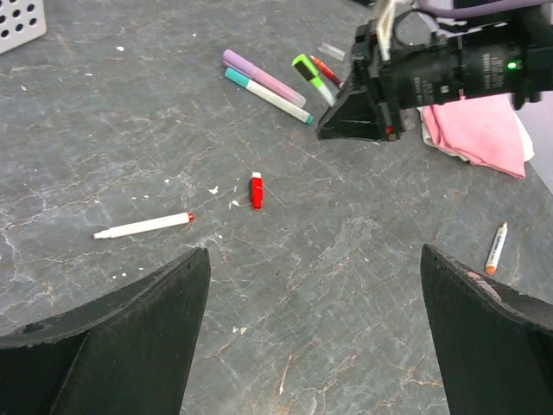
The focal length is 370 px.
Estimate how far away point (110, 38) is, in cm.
42.0
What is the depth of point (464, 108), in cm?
62.3
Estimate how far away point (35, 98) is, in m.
0.35
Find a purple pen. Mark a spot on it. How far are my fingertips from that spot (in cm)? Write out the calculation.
Where the fingertips would meet: pixel (314, 255), depth: about 14.9 cm
Purple pen: pixel (233, 60), depth: about 46.3 cm
Ahead = object depth - fingertip depth = 46.3 - 14.9 = 31.4 cm
Right of the fingertips: about -10.5 cm
Down from the fingertips: about -20.2 cm
Distance = sqrt(ahead^2 + right^2 + down^2) = sqrt(31.4^2 + (-10.5)^2 + (-20.2)^2) = 38.8 cm
